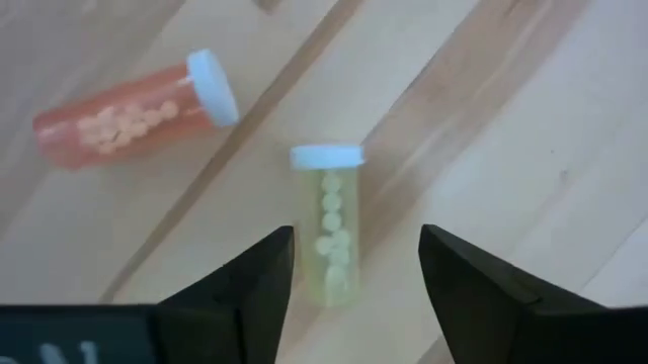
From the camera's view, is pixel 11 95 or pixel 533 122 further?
pixel 533 122

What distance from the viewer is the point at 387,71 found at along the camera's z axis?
0.445 feet

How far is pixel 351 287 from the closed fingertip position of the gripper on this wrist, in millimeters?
45

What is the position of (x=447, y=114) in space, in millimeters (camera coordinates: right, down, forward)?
(51, -30, 141)

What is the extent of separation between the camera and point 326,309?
0.15 metres

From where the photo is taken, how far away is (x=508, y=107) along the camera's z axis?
14.3 centimetres

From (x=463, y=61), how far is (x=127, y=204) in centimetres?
15.1

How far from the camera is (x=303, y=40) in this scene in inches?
5.13

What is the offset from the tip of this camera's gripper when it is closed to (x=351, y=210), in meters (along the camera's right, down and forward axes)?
(-0.001, -0.007, 0.030)

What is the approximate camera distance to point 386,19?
13.3 cm

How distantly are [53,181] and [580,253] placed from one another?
23.4cm

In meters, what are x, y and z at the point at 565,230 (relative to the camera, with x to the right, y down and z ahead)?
(0.112, 0.022, 0.155)

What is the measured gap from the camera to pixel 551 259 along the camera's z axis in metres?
0.16

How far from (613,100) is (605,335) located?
152mm

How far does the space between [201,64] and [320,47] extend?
4.8cm

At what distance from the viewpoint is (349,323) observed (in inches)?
5.88

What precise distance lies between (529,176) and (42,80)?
0.20 m

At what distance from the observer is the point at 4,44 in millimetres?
119

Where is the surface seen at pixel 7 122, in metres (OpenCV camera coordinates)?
(-0.121, -0.023, 0.123)

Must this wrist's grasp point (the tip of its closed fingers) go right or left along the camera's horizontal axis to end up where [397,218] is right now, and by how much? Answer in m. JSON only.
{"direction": "right", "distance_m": 0.020}

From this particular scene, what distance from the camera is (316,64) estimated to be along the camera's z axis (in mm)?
132

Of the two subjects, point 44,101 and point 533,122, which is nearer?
point 44,101

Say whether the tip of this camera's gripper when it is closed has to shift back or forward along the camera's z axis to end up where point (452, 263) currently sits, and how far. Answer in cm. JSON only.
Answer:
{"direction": "back", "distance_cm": 2.6}
